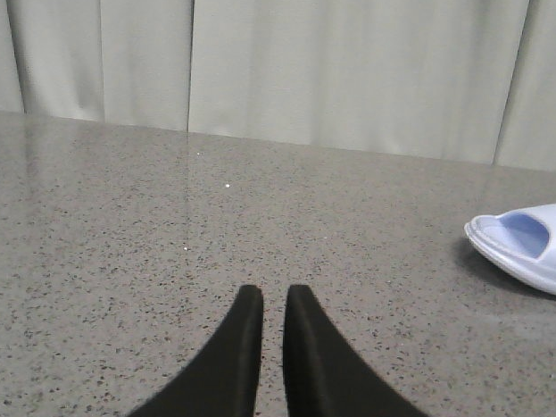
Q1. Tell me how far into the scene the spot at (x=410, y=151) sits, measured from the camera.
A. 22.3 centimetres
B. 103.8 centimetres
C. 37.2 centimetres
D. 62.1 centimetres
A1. D. 62.1 centimetres

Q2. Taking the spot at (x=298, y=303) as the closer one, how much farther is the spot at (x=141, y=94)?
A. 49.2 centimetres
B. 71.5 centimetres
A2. A. 49.2 centimetres

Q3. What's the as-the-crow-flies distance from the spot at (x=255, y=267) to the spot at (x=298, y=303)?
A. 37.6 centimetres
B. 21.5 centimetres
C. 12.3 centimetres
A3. B. 21.5 centimetres

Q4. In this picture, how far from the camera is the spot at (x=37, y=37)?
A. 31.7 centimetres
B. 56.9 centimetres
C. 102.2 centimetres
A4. B. 56.9 centimetres

